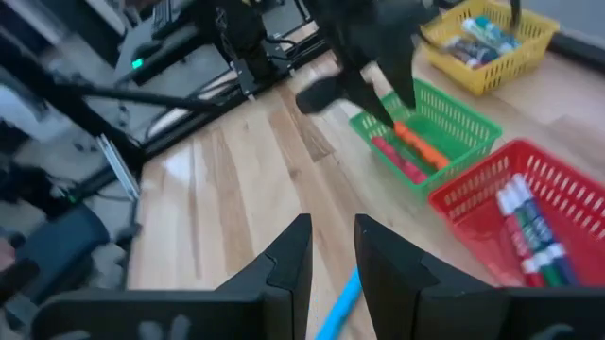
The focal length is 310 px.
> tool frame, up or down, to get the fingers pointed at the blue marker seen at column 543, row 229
down
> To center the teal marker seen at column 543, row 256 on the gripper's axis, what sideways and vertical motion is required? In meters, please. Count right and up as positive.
0.202, -0.110
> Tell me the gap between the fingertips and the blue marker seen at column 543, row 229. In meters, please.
0.274
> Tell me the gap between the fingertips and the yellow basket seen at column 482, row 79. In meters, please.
0.386
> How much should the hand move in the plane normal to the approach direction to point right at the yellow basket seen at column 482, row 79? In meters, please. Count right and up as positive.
0.220, 0.029
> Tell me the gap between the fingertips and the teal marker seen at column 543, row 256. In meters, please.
0.264
